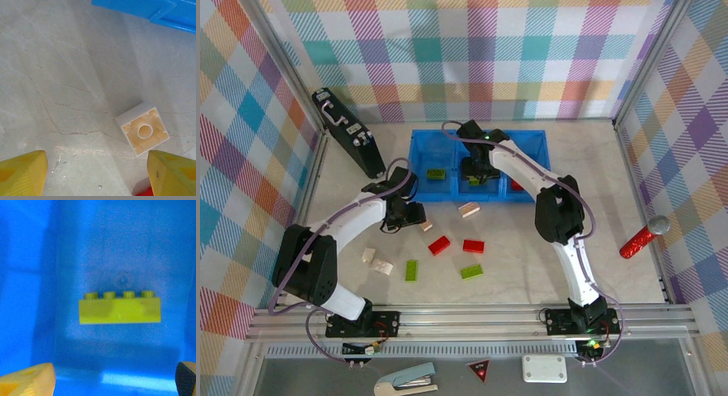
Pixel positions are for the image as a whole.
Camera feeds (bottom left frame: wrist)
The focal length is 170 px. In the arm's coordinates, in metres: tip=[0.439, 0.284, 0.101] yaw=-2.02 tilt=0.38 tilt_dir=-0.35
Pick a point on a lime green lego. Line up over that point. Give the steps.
Lime green lego: at (119, 308)
Spot straight below the gripper: (118, 336)
Gap right in the image ≈ 0.002 m
Gap up in the image ≈ 0.030 m
Image right, in the arm's axes = (cos(yaw), sin(yaw)) = (cos(-2.02), sin(-2.02)) = (-0.434, -0.901)
Image up, in the arm's axes = (-sin(yaw), cos(yaw)) = (0.901, -0.434)
Move = gap right × image right + gap up × image up = 0.002 × (-0.434, -0.901) + 0.030 × (0.901, -0.434) = (0.026, -0.015) m
New position = tip + move = (0.439, 0.284) + (0.026, -0.015) = (0.465, 0.269) m
Distance to move = √(0.026² + (-0.015)²) = 0.030 m
Lined up already (within 0.02 m)? 0.030 ≥ 0.02, so no
